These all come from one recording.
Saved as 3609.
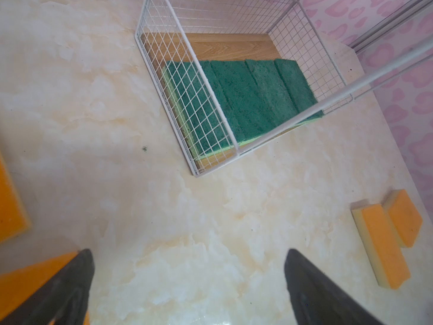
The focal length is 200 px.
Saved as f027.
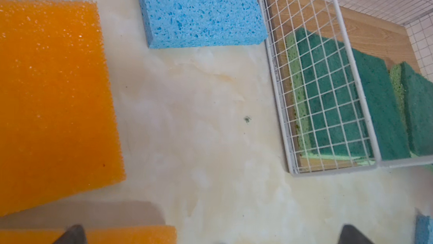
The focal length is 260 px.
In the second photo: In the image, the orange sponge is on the left.
